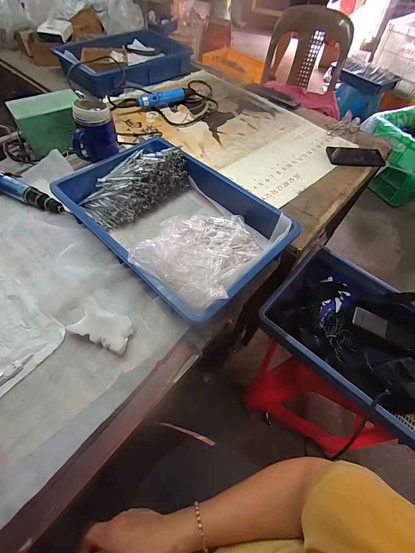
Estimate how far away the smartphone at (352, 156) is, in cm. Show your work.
Edge pixels: (327, 156), (383, 159)
True size across the line of sight ≈ 17.1 cm
Size in pixels = sqrt((383 - 327)^2 + (159 - 156)^2) = 56 px
Focal length ≈ 250 px
Depth = focal length * true size / size in pixels = 250 * 17.1 / 56 = 76.3 cm
